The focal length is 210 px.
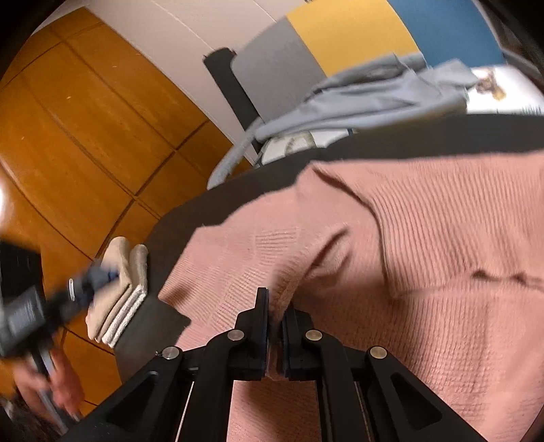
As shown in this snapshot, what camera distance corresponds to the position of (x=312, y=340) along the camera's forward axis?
0.08 m

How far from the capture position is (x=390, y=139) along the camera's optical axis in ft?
0.73

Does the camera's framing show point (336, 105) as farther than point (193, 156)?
No

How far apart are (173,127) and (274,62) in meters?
0.77

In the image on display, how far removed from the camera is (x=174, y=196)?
3.596 ft

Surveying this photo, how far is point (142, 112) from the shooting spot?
915mm

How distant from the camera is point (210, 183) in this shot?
69.1 cm

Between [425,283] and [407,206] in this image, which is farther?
[407,206]

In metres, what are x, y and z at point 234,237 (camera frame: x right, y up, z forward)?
(-0.048, 0.000, 0.268)

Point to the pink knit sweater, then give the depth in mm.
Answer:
(408, 255), 120 mm

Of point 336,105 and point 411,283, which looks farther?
point 336,105

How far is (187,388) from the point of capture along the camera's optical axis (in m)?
0.06

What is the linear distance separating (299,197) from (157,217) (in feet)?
3.32

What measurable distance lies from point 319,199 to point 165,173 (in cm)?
111.7

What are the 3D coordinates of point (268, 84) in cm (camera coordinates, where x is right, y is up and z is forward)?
(-1.6, 66.0, 72.6)

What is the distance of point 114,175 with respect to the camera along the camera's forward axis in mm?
820

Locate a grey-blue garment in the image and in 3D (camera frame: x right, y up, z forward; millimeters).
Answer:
(367, 99), at (264, 382, 440)

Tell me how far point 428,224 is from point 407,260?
0.104 feet

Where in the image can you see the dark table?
(238,190)

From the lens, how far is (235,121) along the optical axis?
125.8cm
